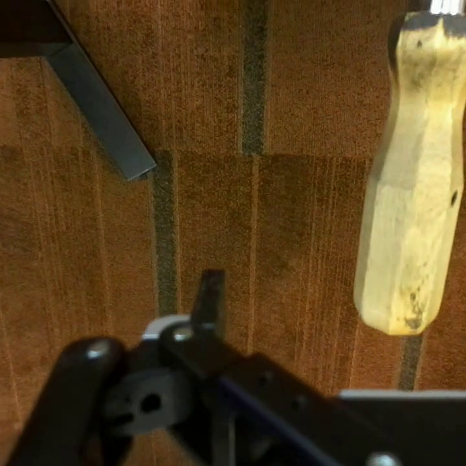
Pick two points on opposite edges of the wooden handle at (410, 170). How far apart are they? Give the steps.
Real span ≈ 3.3 cm
Endpoints: (372, 165), (462, 179)
Apparent span = √((462 − 372)² + (179 − 165)²) = 91 px
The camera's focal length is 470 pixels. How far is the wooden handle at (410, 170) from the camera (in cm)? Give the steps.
Depth = focal length × real span / apparent span = 470 × 3.3 / 91 = 17.0 cm
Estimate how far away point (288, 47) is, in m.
0.959
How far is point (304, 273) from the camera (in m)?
1.148
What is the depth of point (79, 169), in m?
1.038
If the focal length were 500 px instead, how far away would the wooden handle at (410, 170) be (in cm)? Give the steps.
Depth = focal length × real span / apparent span = 500 × 3.3 / 91 = 18.1 cm
